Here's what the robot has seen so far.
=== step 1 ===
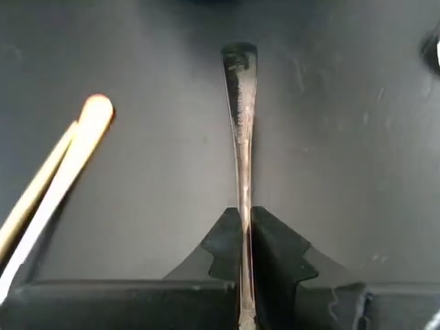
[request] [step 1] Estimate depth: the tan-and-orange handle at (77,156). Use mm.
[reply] 165
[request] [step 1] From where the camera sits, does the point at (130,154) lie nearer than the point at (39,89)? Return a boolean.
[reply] True
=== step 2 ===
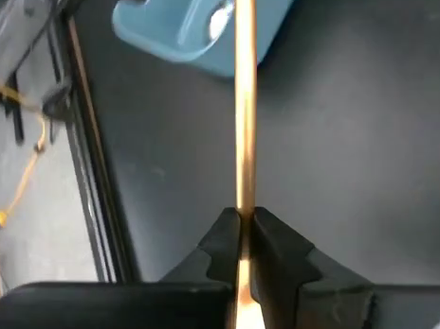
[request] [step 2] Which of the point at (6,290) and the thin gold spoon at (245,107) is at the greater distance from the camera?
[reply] point at (6,290)
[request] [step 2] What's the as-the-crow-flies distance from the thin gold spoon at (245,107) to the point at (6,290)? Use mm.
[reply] 3019
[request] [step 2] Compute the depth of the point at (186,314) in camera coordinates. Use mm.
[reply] 35
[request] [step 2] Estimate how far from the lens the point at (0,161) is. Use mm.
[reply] 2707
